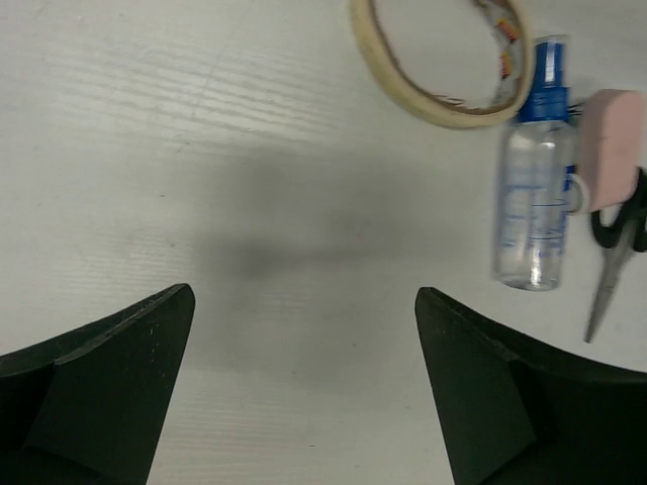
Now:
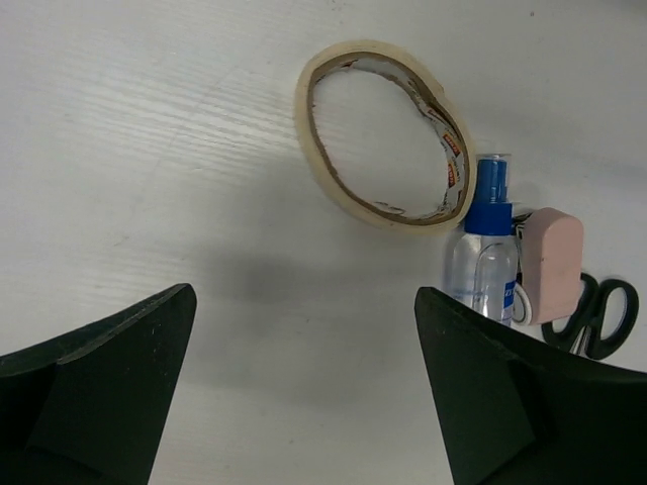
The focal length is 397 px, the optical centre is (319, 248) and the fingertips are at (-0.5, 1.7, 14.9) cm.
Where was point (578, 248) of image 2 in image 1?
[638, 123]
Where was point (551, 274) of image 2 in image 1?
[610, 153]
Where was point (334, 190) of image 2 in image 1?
[394, 80]
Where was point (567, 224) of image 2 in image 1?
[628, 99]
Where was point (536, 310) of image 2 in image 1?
[594, 194]
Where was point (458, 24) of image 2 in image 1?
out of view
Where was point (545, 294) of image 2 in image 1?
[603, 176]
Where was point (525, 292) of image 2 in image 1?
[582, 179]
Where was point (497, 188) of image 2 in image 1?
[555, 72]
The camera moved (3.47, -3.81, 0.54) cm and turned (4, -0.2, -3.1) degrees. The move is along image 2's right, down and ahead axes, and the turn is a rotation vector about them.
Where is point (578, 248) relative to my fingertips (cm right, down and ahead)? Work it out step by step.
In image 1: (638, 123)
Lens distortion: small
With the camera's turn undone = (638, 123) rotated by (-4, 0.2, 3.1) degrees = (640, 170)
Disparity in y = 170 - 248 = -78 px
Pixels from centre = 170 - 248 = -78 px
Depth = (focal length * move down - pixels from centre * move ahead) / disparity = (397 * (-3.81) - (-78) * 0.54) / (-78) = (-1512.57 - (-42.12)) / (-78) = -1470.45 / (-78) = 18.9 cm
Right of the camera ~ 12.6 cm
Down from the camera ~ 0.0 cm
Offset = (right, down, depth) - fingertips = (12.6, 0.0, 18.9) - (-0.5, 1.7, 14.9) = (13.1, -1.7, 4.0) cm
Is that point where the fingertips would close? no
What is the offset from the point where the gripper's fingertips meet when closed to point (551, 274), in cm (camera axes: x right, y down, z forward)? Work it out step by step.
In image 1: (610, 153)
Lens distortion: small
With the camera's turn undone = (610, 153) rotated by (-4, 0.2, 3.1) degrees = (612, 197)
Disparity in y = 197 - 274 = -77 px
Pixels from centre = 197 - 248 = -51 px
Depth = (focal length * move down - pixels from centre * move ahead) / disparity = (397 * (-3.81) - (-51) * 0.54) / (-77) = (-1512.57 - (-27.54)) / (-77) = -1485.03 / (-77) = 19.3 cm
Right of the camera ~ 11.5 cm
Down from the camera ~ 1.2 cm
Offset = (right, down, depth) - fingertips = (11.5, 1.2, 19.3) - (-0.5, 1.7, 14.9) = (12.0, -0.5, 4.4) cm
Is that point where the fingertips would close? no
